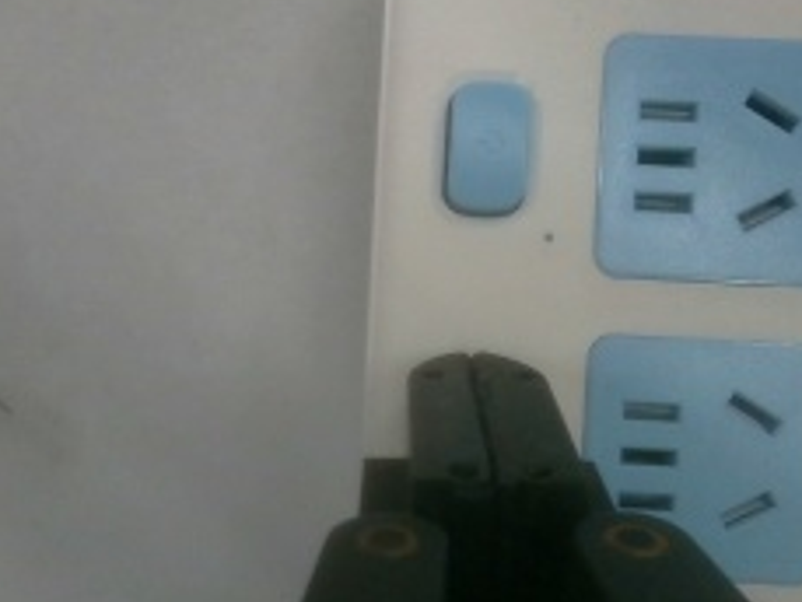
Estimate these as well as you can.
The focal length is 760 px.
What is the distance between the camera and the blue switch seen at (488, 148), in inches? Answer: approximately 4.2 in
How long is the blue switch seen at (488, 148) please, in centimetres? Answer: approximately 1.8 cm
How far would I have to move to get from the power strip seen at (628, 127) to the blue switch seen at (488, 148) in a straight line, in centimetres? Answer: approximately 2.0 cm
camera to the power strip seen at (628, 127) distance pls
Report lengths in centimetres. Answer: approximately 10.6 cm
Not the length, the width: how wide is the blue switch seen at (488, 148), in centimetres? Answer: approximately 1.2 cm
